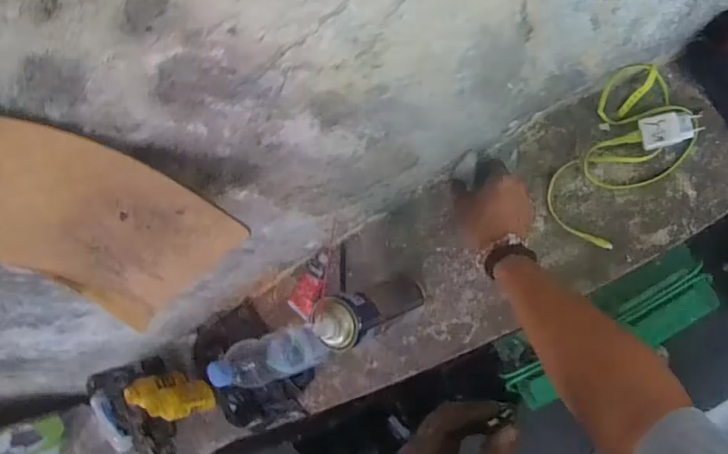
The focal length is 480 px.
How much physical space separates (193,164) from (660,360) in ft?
1.445

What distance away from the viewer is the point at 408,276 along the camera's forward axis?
0.699m

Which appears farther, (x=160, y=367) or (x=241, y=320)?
(x=160, y=367)

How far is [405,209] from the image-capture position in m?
0.695

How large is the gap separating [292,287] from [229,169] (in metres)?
0.376

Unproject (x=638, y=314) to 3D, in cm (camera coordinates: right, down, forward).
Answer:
(61.3, 22.0, 96.2)

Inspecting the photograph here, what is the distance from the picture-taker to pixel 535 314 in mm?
433

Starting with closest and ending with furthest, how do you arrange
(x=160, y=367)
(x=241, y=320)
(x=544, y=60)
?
(x=544, y=60) < (x=241, y=320) < (x=160, y=367)

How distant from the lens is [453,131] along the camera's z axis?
22.08 inches

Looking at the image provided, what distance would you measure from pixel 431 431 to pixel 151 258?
12.71 inches

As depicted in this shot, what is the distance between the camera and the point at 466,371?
1203 millimetres

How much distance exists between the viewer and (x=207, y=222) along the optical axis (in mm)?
442

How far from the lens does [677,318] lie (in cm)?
95.5

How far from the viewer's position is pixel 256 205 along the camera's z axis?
1.826 feet

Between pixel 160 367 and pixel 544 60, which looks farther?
pixel 160 367

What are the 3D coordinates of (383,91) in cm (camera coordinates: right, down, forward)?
(1.6, -12.4, 43.4)

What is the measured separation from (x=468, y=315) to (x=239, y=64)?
0.469 metres

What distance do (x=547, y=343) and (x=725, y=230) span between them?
3.377ft

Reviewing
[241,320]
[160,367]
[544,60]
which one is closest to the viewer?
[544,60]

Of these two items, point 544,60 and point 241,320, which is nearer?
point 544,60

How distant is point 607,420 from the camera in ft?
1.057

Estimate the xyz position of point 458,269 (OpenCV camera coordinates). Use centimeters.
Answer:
(13.1, 6.1, 66.9)

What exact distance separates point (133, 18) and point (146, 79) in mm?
61
